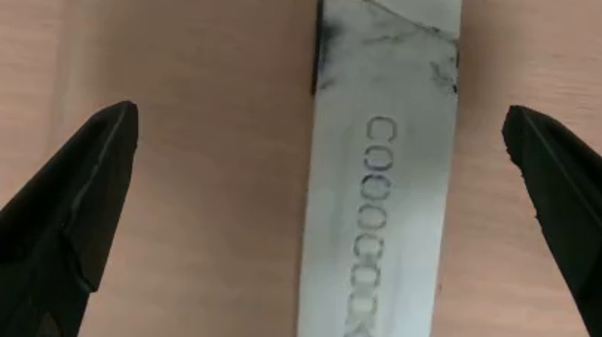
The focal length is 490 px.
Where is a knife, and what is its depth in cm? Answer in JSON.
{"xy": [388, 233], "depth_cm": 15.5}
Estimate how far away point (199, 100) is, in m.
0.166
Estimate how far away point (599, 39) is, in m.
0.174
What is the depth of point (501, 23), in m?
0.172
